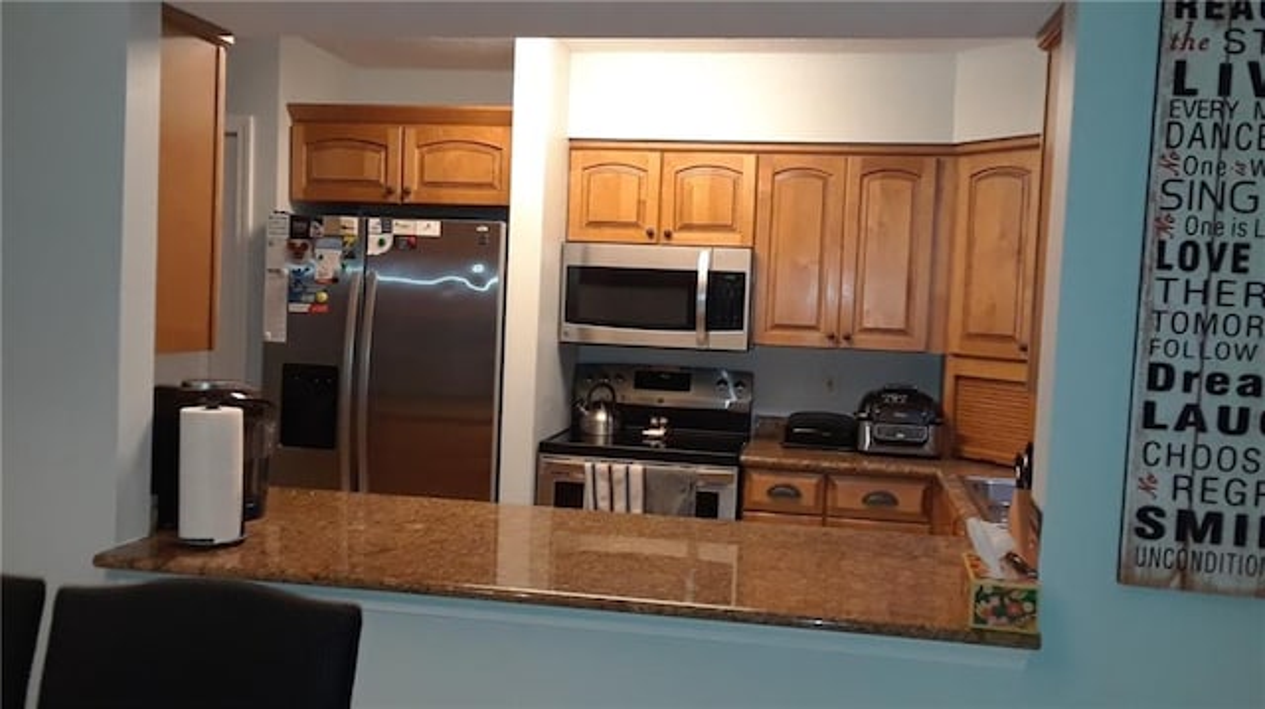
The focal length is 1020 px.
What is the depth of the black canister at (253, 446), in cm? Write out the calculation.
Edge pixels: (172, 384), (172, 531)
Real size ≈ 32.0 cm
Size in the image = 531 - 384 = 147 px
Depth = focal length · real size / size in the image = 1020 · 32.0 / 147 = 222.0 cm
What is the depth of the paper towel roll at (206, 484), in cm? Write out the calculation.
Edge pixels: (212, 407), (210, 545)
Real size ≈ 28.5 cm
Size in the image = √((212 - 210)² + (545 - 407)²) = 138 px
Depth = focal length · real size / size in the image = 1020 · 28.5 / 138 = 210.7 cm
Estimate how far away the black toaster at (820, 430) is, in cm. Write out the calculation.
Edge pixels: (783, 427), (857, 433)
Real size ≈ 29.4 cm
Size in the image = √((857 - 783)² + (433 - 427)²) = 74 px
Depth = focal length · real size / size in the image = 1020 · 29.4 / 74 = 405.2 cm
